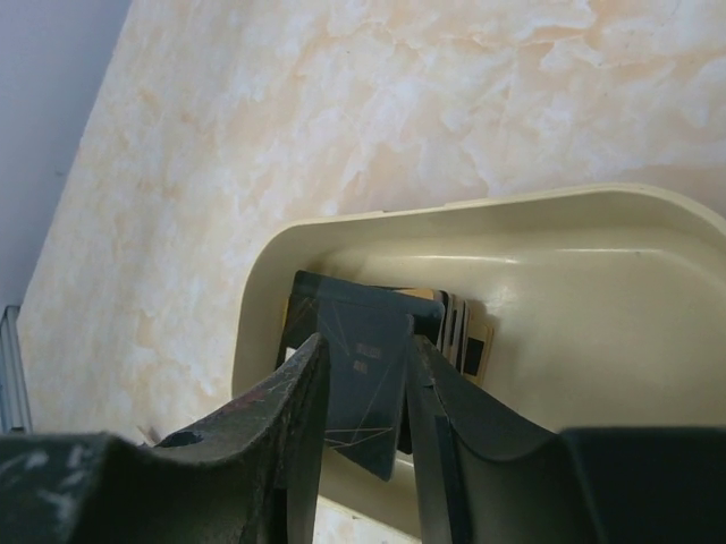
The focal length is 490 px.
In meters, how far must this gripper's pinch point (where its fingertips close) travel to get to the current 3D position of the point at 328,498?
0.07

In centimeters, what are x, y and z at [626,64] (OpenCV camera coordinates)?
(8.9, -7.0, 16.0)

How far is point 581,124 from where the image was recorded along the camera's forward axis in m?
0.17

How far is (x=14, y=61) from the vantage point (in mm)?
545

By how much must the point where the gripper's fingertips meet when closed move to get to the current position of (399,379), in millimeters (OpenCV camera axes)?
(11, 17, 25)

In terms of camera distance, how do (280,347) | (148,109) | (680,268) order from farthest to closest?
(148,109) > (280,347) > (680,268)

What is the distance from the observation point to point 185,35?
41.9 centimetres

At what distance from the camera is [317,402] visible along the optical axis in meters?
0.12

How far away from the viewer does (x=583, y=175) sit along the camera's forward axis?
0.540 ft

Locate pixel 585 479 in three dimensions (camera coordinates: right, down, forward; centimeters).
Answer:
(1.6, 1.5, 3.4)

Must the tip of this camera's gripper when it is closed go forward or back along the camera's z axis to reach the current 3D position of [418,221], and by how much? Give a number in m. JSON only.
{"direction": "forward", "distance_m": 0.020}

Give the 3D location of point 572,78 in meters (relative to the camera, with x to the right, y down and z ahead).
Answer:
(0.075, -0.070, 0.173)

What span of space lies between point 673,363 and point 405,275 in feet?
0.34

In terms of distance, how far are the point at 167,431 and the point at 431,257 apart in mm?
238

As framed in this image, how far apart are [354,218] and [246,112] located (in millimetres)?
189

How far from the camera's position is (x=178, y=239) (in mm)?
367

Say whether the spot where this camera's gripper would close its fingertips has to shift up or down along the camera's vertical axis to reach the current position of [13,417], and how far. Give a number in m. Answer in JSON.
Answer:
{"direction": "down", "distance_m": 0.152}

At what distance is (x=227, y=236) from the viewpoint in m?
0.32

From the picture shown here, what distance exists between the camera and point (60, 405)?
1.619ft

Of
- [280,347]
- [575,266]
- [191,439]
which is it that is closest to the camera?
[191,439]

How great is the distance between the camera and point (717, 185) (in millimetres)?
137

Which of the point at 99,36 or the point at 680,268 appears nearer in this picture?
the point at 680,268

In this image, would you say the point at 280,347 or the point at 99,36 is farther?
the point at 99,36

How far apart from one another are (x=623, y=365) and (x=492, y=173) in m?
0.09

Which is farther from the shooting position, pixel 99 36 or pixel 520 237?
pixel 99 36

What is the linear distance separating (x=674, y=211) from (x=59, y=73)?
25.88 inches

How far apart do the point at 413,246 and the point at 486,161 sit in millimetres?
44
